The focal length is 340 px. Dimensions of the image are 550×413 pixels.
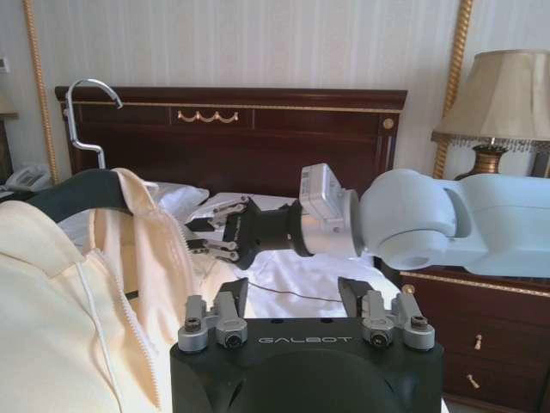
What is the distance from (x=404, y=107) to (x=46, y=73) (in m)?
2.093

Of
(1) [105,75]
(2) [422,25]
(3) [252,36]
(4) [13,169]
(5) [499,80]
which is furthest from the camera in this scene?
(4) [13,169]

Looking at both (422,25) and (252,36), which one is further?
(252,36)

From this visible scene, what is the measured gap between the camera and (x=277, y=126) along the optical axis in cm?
169.2

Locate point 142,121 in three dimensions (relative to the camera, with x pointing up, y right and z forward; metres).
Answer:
(0.505, -0.759, 1.901)

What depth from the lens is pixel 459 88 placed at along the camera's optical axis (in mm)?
1466

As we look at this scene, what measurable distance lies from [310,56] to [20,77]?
1857 millimetres

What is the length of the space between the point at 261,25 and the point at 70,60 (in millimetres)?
1196

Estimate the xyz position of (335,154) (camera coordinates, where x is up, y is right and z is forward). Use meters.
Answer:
(0.277, 0.287, 1.650)

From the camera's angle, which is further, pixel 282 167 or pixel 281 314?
pixel 282 167

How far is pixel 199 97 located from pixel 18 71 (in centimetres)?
130.6

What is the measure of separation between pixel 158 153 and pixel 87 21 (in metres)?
0.835

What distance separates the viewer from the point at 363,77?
1573mm

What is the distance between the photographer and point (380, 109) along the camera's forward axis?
153.0 centimetres

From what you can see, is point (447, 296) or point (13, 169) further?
point (13, 169)

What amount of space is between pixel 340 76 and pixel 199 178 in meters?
0.918

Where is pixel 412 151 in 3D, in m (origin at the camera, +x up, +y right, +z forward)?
(0.285, 0.641, 1.597)

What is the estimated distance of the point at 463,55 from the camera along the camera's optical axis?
144.0cm

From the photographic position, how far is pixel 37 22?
77.71 inches

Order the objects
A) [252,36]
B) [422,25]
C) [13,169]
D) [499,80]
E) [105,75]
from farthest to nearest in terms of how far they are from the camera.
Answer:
1. [13,169]
2. [105,75]
3. [252,36]
4. [422,25]
5. [499,80]

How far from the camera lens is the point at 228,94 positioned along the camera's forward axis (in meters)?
1.711

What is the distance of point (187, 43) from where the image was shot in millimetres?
1759

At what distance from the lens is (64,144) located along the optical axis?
7.084ft
